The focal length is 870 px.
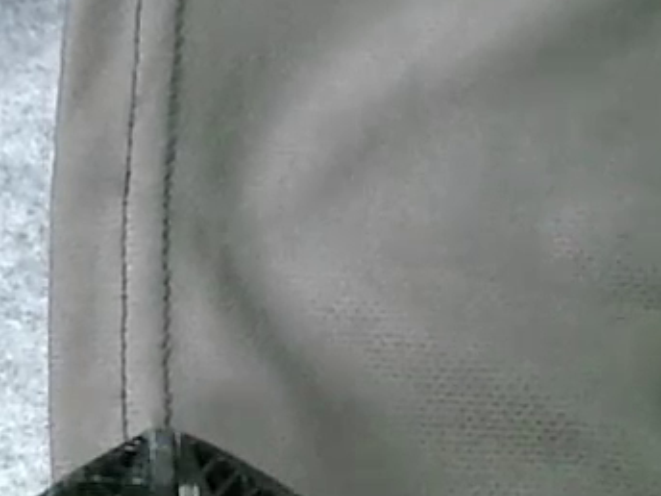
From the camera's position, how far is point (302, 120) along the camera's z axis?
143 mm

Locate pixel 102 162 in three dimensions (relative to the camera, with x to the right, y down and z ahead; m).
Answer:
(-0.037, -0.014, 0.139)

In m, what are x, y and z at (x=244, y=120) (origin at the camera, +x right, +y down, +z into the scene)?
(-0.014, -0.021, 0.142)

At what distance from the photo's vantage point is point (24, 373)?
0.14m

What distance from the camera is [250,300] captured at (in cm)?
13.9

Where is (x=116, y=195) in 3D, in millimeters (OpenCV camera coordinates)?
(-34, -9, 137)

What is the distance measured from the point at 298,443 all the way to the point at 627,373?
52 mm

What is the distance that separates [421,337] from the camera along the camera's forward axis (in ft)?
0.46

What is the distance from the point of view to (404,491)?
0.452ft

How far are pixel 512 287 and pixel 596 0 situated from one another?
0.05 meters

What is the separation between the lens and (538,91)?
0.15m

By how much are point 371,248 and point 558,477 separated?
0.150 feet

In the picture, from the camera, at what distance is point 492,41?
0.14 m

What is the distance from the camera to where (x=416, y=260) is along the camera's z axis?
142 mm

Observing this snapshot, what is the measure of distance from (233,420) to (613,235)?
0.217ft

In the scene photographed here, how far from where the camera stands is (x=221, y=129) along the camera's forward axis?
0.14 metres

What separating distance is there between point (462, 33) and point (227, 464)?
3.04 inches

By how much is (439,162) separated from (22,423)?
0.08m
